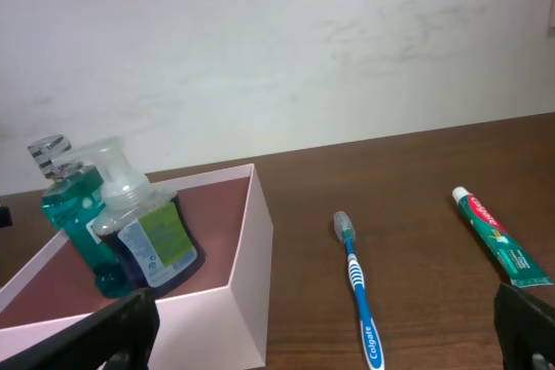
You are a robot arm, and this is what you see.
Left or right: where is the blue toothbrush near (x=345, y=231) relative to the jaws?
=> right
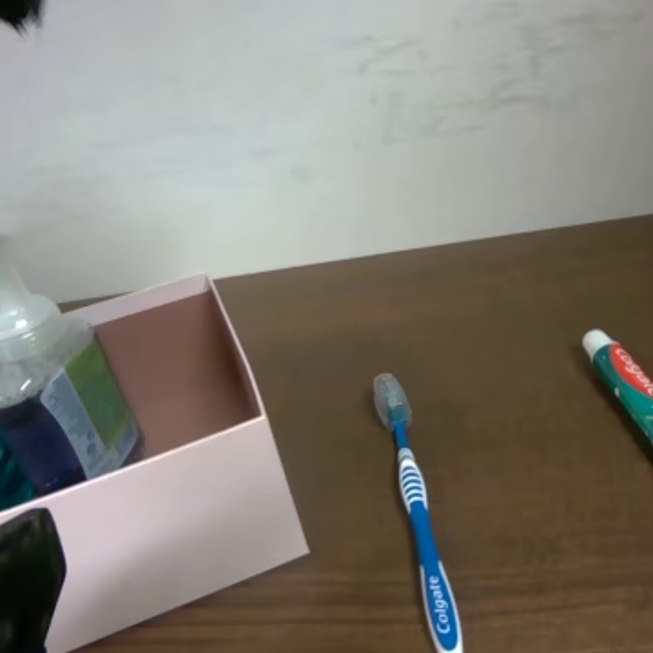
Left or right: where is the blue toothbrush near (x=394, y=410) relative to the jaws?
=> right
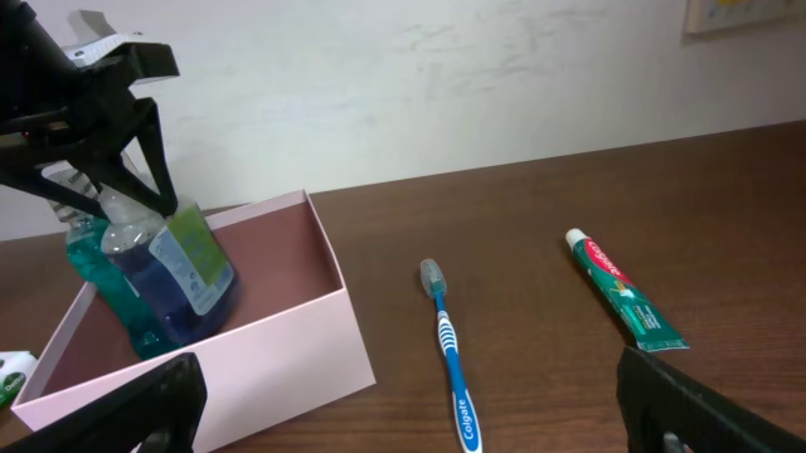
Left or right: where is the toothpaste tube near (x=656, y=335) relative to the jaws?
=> right
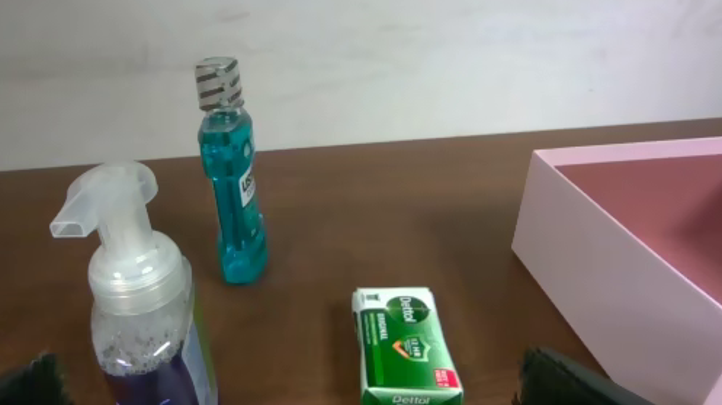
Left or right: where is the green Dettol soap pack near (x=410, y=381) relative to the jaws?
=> right
